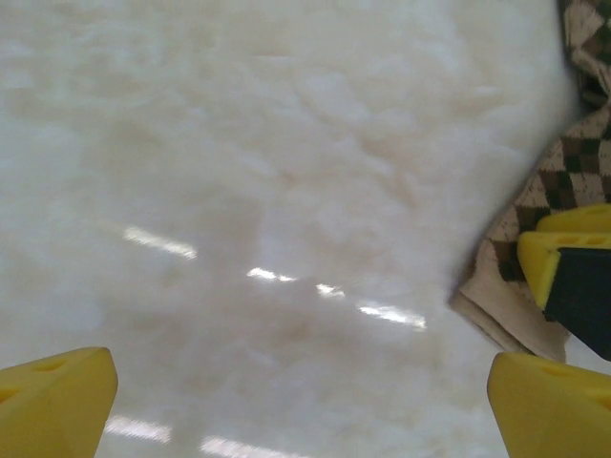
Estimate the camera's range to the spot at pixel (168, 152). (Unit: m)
0.192 m
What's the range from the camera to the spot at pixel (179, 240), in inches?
7.5 in
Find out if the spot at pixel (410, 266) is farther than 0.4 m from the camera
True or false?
false
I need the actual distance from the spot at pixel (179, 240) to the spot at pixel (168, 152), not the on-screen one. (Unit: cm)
4.6 cm
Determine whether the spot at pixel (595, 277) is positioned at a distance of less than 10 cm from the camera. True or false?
false
